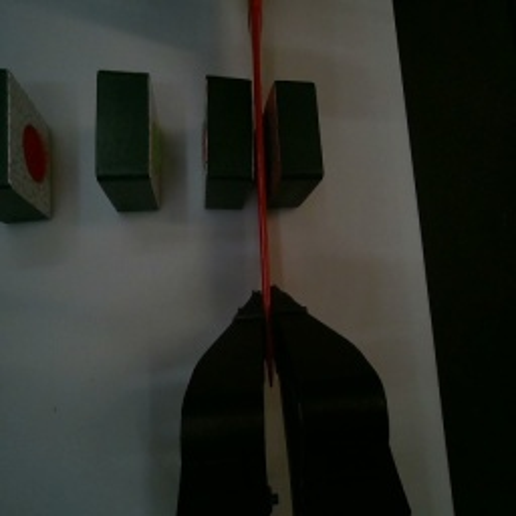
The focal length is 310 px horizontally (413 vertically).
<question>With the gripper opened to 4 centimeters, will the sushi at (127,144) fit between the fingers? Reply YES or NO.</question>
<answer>YES.</answer>
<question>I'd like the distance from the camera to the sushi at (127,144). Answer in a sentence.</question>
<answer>The depth of the sushi at (127,144) is 0.117 meters.</answer>
